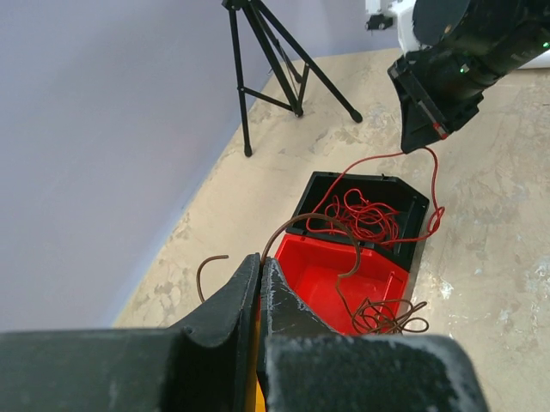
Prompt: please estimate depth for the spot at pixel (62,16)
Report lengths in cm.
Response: 56.2 centimetres

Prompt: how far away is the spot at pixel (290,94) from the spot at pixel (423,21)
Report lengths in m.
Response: 0.494 metres

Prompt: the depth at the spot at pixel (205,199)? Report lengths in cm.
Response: 76.7 centimetres

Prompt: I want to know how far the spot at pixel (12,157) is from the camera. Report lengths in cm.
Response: 53.5 centimetres

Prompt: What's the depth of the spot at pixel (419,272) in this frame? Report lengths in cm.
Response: 47.2 centimetres

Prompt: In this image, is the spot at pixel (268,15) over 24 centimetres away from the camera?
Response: yes

